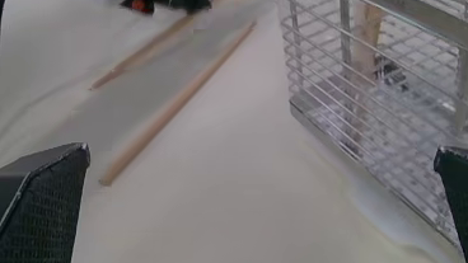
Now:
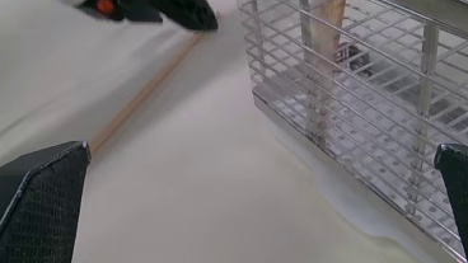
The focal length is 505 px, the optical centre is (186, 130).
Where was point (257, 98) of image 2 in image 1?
[293, 107]
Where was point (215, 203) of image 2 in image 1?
[250, 207]
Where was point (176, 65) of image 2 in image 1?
[213, 71]
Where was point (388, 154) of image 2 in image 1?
[419, 167]
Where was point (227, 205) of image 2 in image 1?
[261, 209]
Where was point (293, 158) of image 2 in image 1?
[326, 166]
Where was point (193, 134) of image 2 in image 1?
[230, 139]
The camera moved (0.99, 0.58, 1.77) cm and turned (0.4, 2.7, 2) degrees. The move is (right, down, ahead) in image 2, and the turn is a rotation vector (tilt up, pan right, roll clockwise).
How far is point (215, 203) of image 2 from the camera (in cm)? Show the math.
Match in image 1: (250, 207)
Lens distortion: small
With the camera's turn undone = (250, 207) rotated by (-0.4, -2.7, -2) degrees = (229, 208)
Shift in x = 229 − 215 = 14 px
Pixels from centre = 229 − 186 = 43 px
Depth = (focal length × move right − pixels from centre × move ahead) ÷ shift = (505 × 0.99 − 43 × 1.77) ÷ 14 = (499.95 − 76.11) ÷ 14 = 423.84 ÷ 14 = 30.3 cm
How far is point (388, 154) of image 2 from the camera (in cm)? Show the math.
Match in image 1: (419, 167)
Lens distortion: small
With the camera's turn undone = (419, 167) rotated by (-0.4, -2.7, -2) degrees = (392, 162)
Shift in y = 162 − 154 = 8 px, too small to triangulate
Depth by eye ≈ 25.2 cm
